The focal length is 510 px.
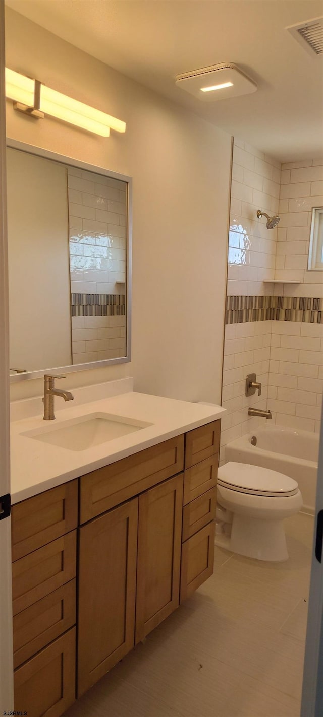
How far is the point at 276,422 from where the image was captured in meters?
4.15

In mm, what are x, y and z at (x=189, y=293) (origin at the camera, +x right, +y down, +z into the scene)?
(162, -376, 2936)

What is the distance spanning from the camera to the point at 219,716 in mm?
1759

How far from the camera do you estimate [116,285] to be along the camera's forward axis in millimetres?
2348

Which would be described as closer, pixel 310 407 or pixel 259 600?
pixel 259 600

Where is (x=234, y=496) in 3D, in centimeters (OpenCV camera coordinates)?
(40, 75, 276)

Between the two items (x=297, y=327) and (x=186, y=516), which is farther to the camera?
(x=297, y=327)

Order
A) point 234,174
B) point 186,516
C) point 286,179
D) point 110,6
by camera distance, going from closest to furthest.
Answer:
point 110,6
point 186,516
point 234,174
point 286,179

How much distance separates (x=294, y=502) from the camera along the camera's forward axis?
273cm

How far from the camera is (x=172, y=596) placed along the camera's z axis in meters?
2.09

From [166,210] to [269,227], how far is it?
1.24 meters

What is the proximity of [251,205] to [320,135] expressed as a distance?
0.62 metres

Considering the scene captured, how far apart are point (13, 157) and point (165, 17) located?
2.40 feet

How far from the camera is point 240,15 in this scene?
1.79m

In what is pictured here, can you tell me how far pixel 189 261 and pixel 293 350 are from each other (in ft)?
4.95

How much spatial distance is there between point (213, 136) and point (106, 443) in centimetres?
214

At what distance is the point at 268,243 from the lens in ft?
12.8

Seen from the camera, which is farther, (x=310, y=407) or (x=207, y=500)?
(x=310, y=407)

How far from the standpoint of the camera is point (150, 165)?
2.51 m

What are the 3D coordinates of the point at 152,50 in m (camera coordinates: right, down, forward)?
(-0.04, -1.24, 2.04)

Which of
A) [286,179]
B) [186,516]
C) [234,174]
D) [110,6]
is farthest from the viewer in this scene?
[286,179]

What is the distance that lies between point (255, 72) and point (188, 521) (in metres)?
1.98

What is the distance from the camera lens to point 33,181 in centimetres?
191
